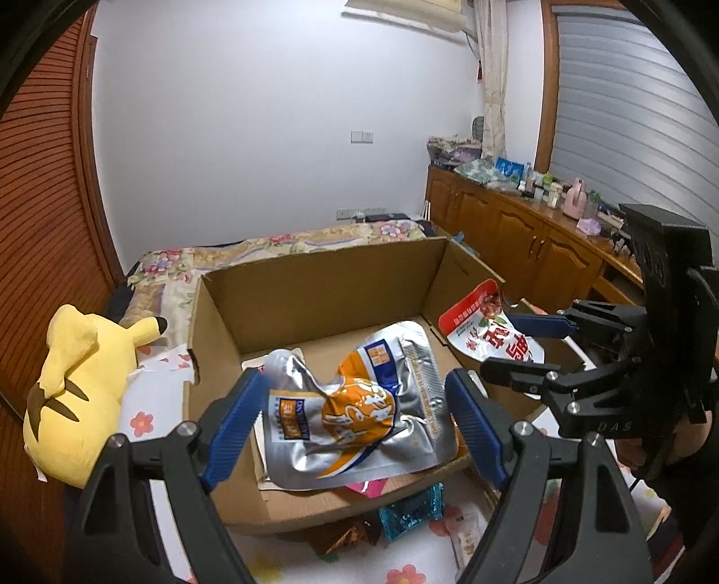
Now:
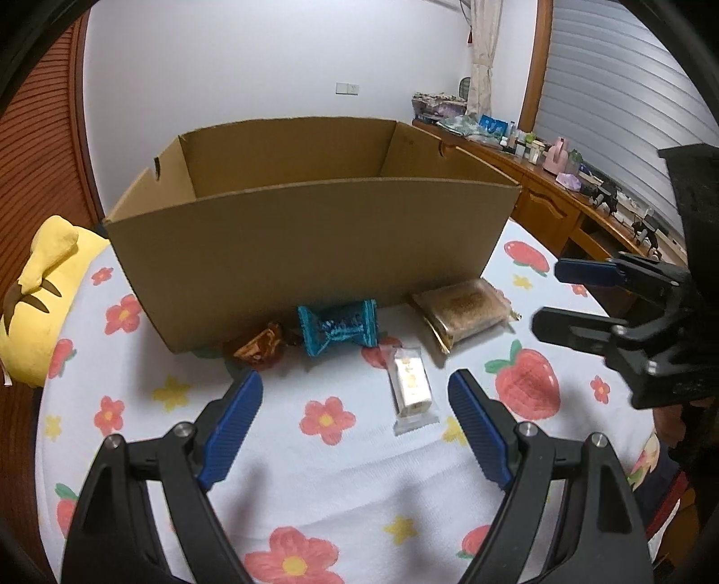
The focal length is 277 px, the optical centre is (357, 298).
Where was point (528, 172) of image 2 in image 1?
[548, 220]
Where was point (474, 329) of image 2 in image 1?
hidden
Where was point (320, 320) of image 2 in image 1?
[397, 517]
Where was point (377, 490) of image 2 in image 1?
out of view
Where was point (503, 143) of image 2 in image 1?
[522, 187]
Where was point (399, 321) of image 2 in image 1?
[459, 489]
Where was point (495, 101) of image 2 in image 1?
[509, 141]
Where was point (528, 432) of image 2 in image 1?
on the gripper
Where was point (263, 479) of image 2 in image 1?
out of view
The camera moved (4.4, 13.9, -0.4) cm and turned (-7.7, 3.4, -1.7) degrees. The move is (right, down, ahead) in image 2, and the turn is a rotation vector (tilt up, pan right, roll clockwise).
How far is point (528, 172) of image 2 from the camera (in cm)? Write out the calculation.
In image 1: (548, 220)
Lens distortion: too large to triangulate
Depth ≈ 113.5 cm
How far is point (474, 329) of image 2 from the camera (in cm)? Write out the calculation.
In image 1: hidden, so can't triangulate
Depth ≈ 22.3 cm
